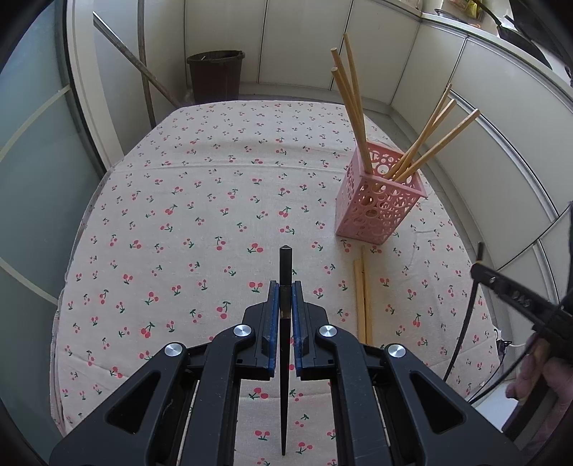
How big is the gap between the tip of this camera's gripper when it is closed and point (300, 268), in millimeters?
116

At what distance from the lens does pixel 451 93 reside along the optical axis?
0.61 meters

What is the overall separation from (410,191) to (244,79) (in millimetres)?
1160

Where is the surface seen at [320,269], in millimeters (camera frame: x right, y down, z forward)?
(39, 40, 248)

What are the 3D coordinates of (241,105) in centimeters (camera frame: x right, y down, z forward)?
(-10.3, -29.3, 43.7)

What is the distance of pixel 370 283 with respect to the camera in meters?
0.24

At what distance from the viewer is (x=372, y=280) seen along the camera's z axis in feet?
0.81

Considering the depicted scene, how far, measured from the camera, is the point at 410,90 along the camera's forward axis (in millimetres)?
889

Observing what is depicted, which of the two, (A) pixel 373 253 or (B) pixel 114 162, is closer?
(A) pixel 373 253

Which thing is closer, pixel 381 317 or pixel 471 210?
pixel 381 317

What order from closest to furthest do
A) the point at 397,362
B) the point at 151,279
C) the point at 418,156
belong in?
the point at 397,362 → the point at 151,279 → the point at 418,156

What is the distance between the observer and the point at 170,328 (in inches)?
7.38

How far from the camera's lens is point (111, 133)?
30.7 cm

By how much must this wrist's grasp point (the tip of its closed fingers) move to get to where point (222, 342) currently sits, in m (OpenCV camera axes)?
(-0.021, 0.002, -0.063)

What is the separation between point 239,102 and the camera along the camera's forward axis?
44.6 centimetres

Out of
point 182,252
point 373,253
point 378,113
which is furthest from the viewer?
point 378,113

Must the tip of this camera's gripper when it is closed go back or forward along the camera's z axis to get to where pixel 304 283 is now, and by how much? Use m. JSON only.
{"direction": "forward", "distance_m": 0.107}

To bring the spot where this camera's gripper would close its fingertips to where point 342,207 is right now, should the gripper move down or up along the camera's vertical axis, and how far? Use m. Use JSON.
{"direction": "up", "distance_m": 0.067}

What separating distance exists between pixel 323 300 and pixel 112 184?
1.203 ft

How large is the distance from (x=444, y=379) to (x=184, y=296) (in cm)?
32.4

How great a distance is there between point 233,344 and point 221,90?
997 millimetres

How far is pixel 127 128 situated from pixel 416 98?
4.283ft

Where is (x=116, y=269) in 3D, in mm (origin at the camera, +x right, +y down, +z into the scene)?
(-207, 43, 208)

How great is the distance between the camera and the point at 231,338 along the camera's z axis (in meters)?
0.07

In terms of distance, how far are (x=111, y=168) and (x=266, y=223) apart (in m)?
0.33

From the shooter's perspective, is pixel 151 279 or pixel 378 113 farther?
pixel 378 113

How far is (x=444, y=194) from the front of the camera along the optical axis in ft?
2.67
